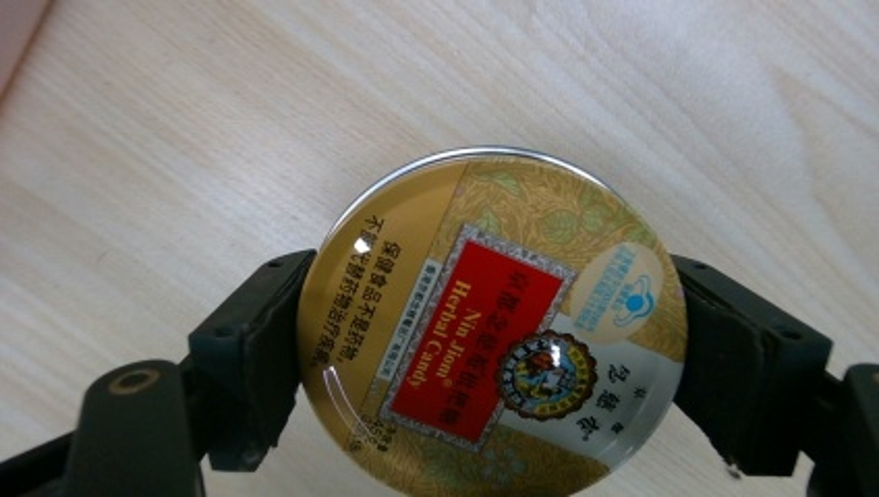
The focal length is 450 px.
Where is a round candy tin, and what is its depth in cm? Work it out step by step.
Pixel: (492, 324)
Edge pixels: (299, 322), (685, 322)
Span in pixels = 685 - 299 = 386 px
Physical span ≈ 6.1 cm
Depth = focal length · physical span / span in pixels = 450 · 6.1 / 386 = 7.1 cm
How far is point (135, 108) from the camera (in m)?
0.125
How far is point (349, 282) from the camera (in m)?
0.070
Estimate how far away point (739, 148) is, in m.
0.123
